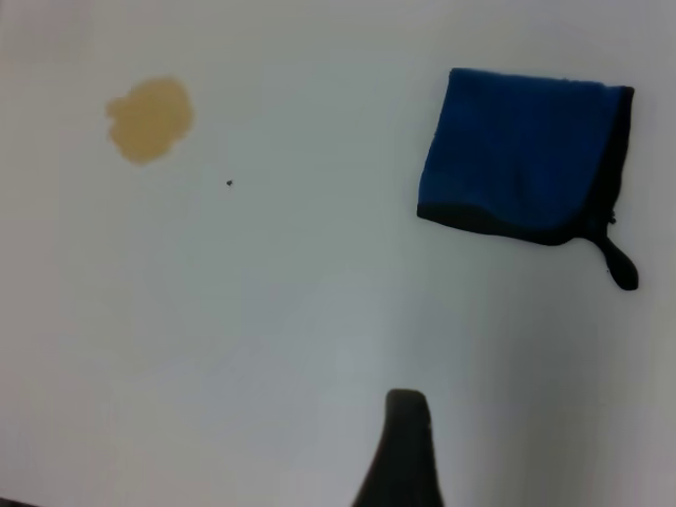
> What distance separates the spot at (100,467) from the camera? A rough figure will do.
Around 0.44 meters.
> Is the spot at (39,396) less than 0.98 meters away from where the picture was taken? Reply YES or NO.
YES.
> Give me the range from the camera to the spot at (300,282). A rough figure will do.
Around 0.44 meters.
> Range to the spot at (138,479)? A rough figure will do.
Around 0.44 meters.
